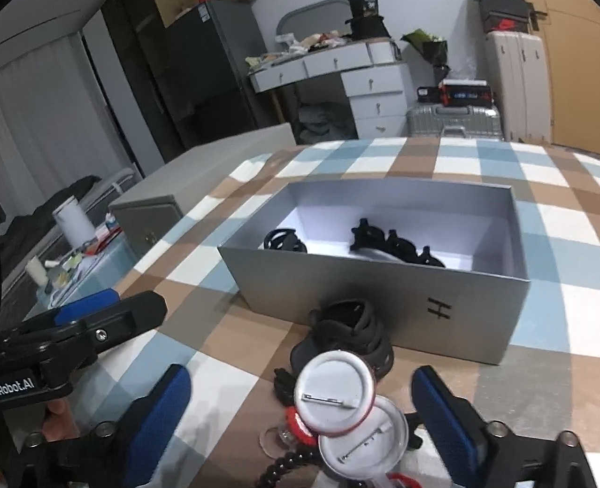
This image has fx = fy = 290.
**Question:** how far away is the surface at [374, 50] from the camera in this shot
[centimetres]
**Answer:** 132

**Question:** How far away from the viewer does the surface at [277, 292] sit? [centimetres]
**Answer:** 19

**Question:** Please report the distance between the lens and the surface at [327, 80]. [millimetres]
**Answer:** 1910

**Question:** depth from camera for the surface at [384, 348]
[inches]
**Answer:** 5

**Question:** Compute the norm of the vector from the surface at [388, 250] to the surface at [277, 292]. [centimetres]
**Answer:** 9

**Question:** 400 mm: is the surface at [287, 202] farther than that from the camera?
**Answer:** No.

